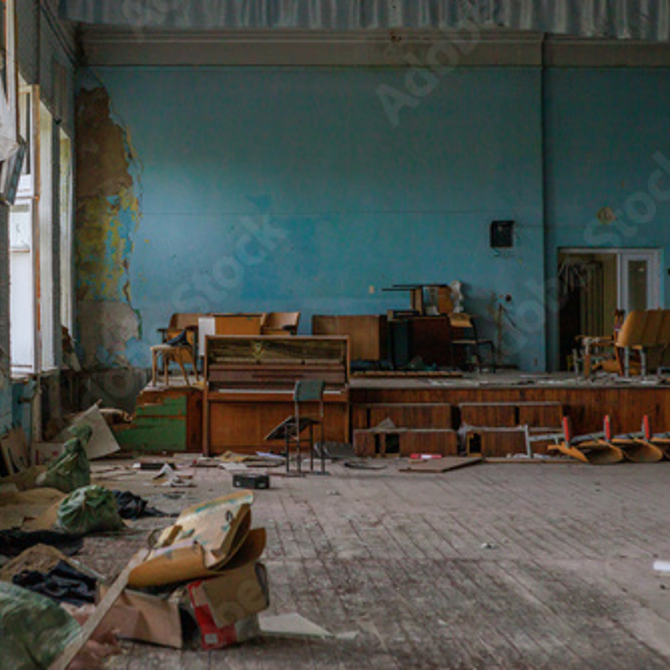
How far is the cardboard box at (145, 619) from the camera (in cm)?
369.7
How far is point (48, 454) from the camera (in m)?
8.83
